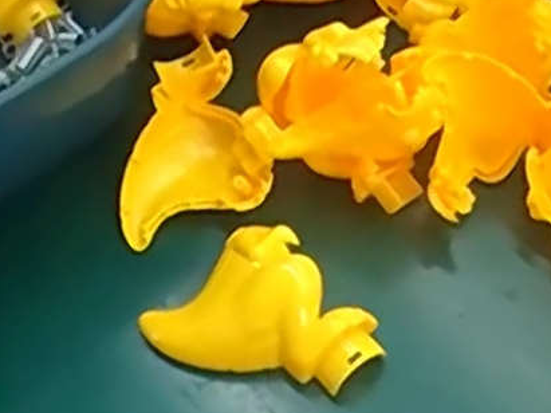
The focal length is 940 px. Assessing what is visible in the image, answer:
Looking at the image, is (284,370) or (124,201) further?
(124,201)

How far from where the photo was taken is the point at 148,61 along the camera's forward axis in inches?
13.83

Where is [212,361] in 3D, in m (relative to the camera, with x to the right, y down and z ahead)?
(-0.021, 0.051, 0.309)

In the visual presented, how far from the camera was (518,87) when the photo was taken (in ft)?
1.061

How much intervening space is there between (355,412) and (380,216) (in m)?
0.078

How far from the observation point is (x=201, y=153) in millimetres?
360

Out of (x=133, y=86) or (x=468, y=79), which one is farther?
(x=133, y=86)

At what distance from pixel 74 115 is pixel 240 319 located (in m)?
0.102

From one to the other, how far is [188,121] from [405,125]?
0.299ft

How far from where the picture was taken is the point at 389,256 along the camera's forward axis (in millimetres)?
340

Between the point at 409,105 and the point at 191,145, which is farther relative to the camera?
the point at 191,145

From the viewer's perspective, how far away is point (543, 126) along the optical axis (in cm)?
34.0

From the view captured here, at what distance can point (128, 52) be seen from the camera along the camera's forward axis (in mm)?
337

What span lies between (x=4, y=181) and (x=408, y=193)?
14.8 centimetres

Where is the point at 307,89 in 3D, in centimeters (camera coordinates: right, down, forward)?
(1.2, -4.2, 34.1)

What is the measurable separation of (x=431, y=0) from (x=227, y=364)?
17.1 cm

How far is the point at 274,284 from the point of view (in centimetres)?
30.2

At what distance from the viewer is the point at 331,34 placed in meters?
0.327

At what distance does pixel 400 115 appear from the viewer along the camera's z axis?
0.309 meters

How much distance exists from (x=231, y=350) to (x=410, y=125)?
94 mm

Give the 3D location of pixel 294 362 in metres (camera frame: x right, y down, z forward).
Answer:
(0.006, 0.050, 0.301)
